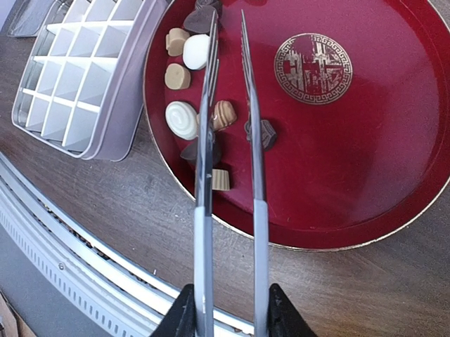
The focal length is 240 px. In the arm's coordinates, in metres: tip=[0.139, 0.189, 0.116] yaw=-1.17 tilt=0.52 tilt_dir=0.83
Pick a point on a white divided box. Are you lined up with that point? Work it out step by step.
White divided box: pixel (69, 70)
Where the gripper would land: (232, 294)
Gap right in the picture ≈ -0.191 m
Gap up in the picture ≈ 0.170 m
Picture right, in the arm's axes = (cos(yaw), sin(yaw)) = (cos(-1.17), sin(-1.17)) = (0.390, -0.921)
Picture up, in the arm's axes = (-sin(yaw), cos(yaw)) = (0.921, 0.390)
Move = gap right × picture right + gap up × picture up = -0.191 × (0.390, -0.921) + 0.170 × (0.921, 0.390) = (0.082, 0.242) m
Target = tip + move = (0.139, 0.189) + (0.082, 0.242) = (0.221, 0.431) m
Distance to move = √(0.082² + 0.242²) = 0.256 m
Lined up (within 0.02 m)? 0.256 ≥ 0.02, so no
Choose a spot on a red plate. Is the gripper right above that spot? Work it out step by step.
Red plate: pixel (356, 163)
Where the gripper would land: (232, 294)
Gap right in the picture ≈ 0.082 m
Gap up in the picture ≈ 0.061 m
Picture right, in the arm's axes = (cos(yaw), sin(yaw)) = (cos(-1.17), sin(-1.17)) = (0.390, -0.921)
Picture up, in the arm's axes = (-sin(yaw), cos(yaw)) = (0.921, 0.390)
Move = gap right × picture right + gap up × picture up = 0.082 × (0.390, -0.921) + 0.061 × (0.921, 0.390) = (0.088, -0.052) m
Target = tip + move = (0.139, 0.189) + (0.088, -0.052) = (0.227, 0.137) m
Distance to move = √(0.088² + (-0.052)²) = 0.102 m
Lined up (within 0.02 m)? 0.102 ≥ 0.02, so no
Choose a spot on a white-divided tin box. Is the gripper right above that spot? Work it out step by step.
White-divided tin box: pixel (79, 102)
Where the gripper would land: (232, 294)
Gap right in the picture ≈ -0.157 m
Gap up in the picture ≈ 0.124 m
Picture right, in the arm's axes = (cos(yaw), sin(yaw)) = (cos(-1.17), sin(-1.17)) = (0.390, -0.921)
Picture up, in the arm's axes = (-sin(yaw), cos(yaw)) = (0.921, 0.390)
Move = gap right × picture right + gap up × picture up = -0.157 × (0.390, -0.921) + 0.124 × (0.921, 0.390) = (0.053, 0.193) m
Target = tip + move = (0.139, 0.189) + (0.053, 0.193) = (0.192, 0.382) m
Distance to move = √(0.053² + 0.193²) = 0.200 m
Lined up (within 0.02 m)? 0.200 ≥ 0.02, so no
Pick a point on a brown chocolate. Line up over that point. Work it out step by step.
Brown chocolate: pixel (197, 22)
Where the gripper would land: (232, 294)
Gap right in the picture ≈ -0.047 m
Gap up in the picture ≈ 0.196 m
Picture right, in the arm's axes = (cos(yaw), sin(yaw)) = (cos(-1.17), sin(-1.17)) = (0.390, -0.921)
Picture up, in the arm's axes = (-sin(yaw), cos(yaw)) = (0.921, 0.390)
Move = gap right × picture right + gap up × picture up = -0.047 × (0.390, -0.921) + 0.196 × (0.921, 0.390) = (0.162, 0.120) m
Target = tip + move = (0.139, 0.189) + (0.162, 0.120) = (0.301, 0.309) m
Distance to move = √(0.162² + 0.120²) = 0.202 m
Lined up before the move (within 0.02 m)? 0.202 ≥ 0.02, so no
